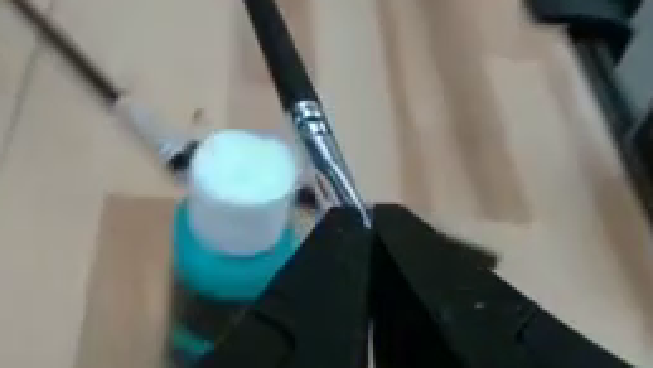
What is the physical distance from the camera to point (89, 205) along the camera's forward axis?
1.040ft

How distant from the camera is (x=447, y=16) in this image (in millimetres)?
446

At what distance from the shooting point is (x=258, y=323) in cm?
7.3

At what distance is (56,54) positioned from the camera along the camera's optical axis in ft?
1.22

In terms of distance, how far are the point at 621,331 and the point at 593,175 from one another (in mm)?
84

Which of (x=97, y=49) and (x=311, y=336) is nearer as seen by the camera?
(x=311, y=336)

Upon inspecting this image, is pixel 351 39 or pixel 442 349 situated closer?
pixel 442 349

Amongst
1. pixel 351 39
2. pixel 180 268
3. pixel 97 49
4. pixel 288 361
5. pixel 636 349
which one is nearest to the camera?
pixel 288 361

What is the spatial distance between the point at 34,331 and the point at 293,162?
12.4 cm

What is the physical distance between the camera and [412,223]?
0.10 m

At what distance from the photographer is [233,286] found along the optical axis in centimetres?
21.7

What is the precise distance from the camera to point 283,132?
1.190 feet

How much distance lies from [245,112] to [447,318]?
0.30 metres

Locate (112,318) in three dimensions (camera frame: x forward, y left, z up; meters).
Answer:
(0.286, 0.075, -0.046)

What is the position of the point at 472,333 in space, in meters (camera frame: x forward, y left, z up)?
(0.072, -0.012, -0.013)

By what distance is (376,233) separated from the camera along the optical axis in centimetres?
9.7

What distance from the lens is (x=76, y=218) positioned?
31.1 centimetres

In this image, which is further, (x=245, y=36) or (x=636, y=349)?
(x=245, y=36)

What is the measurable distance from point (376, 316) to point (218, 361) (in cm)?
3.1

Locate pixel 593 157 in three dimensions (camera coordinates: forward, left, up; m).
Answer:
(0.388, -0.125, 0.013)

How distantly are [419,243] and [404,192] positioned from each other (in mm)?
259

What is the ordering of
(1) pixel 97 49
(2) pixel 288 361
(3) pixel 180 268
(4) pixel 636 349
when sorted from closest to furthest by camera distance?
1. (2) pixel 288 361
2. (3) pixel 180 268
3. (4) pixel 636 349
4. (1) pixel 97 49

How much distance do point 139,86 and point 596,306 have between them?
214 millimetres
